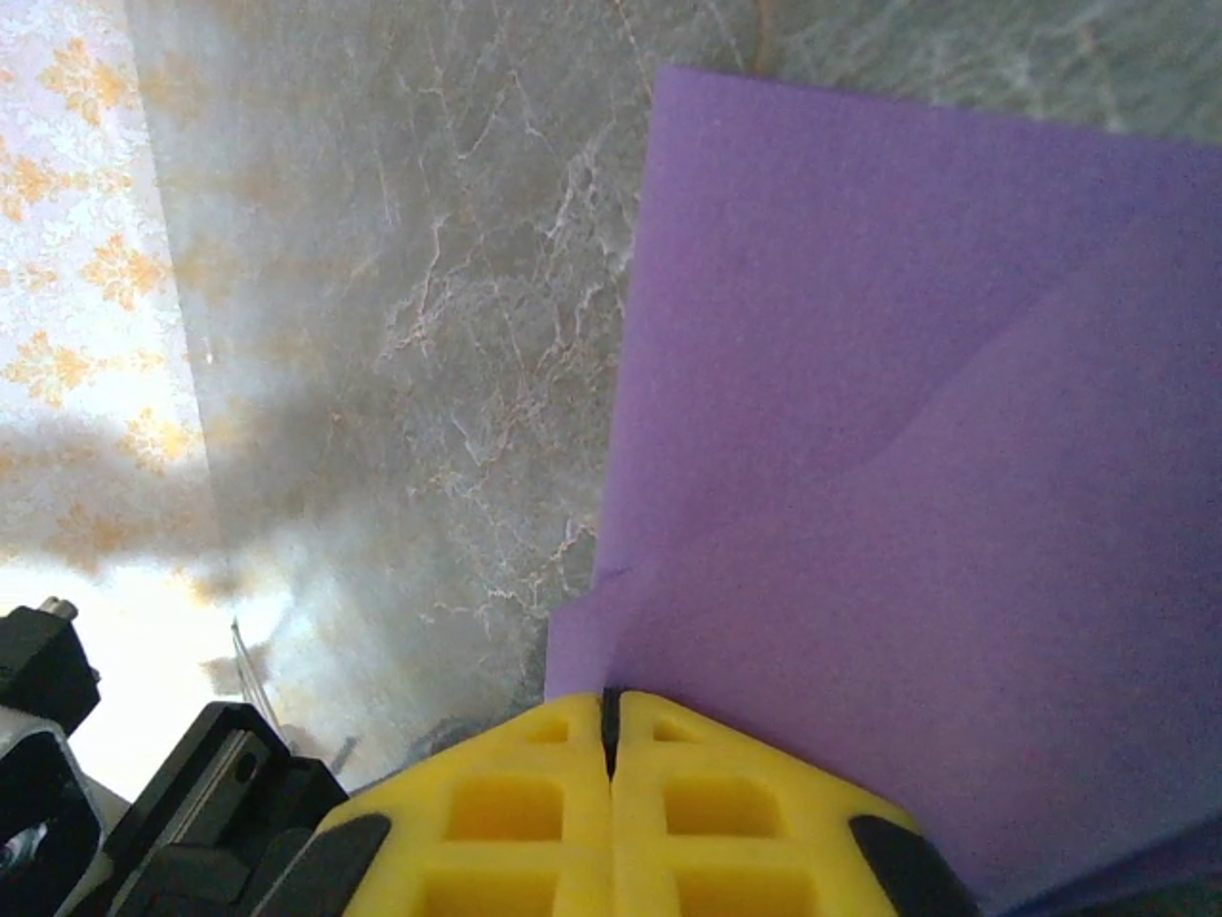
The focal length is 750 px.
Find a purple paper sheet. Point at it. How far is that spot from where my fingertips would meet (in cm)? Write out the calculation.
Where the fingertips would meet: pixel (621, 733), depth ≈ 9.3 cm
Purple paper sheet: pixel (909, 539), depth ≈ 6.0 cm
Ahead = object depth − fingertip depth = 6.0 − 9.3 = -3.3 cm
Right of the fingertips ≈ 2.3 cm
Down from the fingertips ≈ -2.8 cm
Straight-line distance = √(ahead² + right² + down²) = √((-3.3)² + 2.3² + (-2.8)²) = 4.9 cm
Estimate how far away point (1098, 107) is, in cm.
4.4
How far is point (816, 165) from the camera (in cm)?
6.1
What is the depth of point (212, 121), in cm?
30.0
